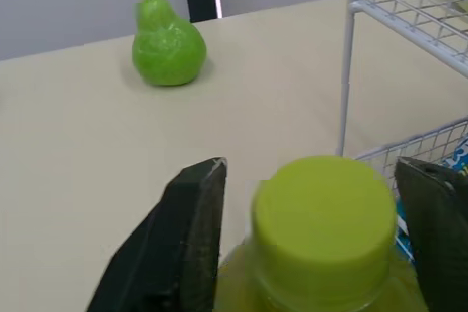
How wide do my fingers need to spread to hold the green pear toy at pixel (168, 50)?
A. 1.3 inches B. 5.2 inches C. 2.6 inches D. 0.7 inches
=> C.
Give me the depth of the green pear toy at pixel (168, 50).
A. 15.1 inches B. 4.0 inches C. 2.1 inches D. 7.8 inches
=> A.
